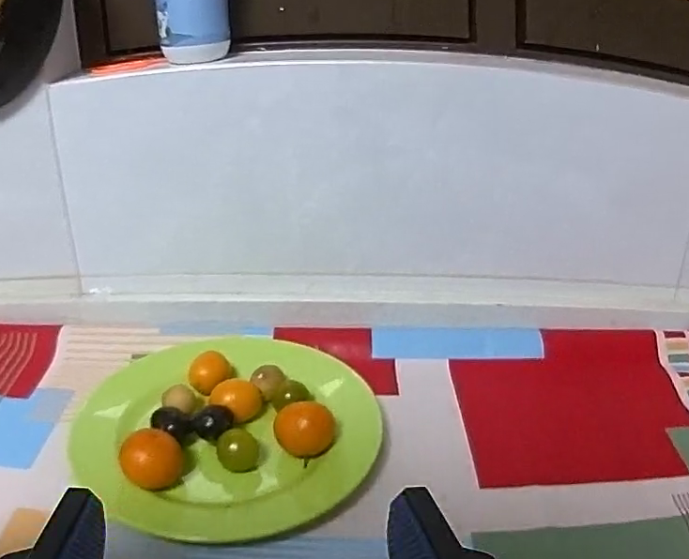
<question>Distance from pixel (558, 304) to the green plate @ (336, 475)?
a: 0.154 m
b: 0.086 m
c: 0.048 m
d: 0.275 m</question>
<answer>d: 0.275 m</answer>
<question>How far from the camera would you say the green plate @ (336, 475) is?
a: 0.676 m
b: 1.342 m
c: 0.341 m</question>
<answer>c: 0.341 m</answer>
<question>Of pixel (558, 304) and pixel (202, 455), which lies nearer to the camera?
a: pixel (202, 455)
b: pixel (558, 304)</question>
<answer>a: pixel (202, 455)</answer>
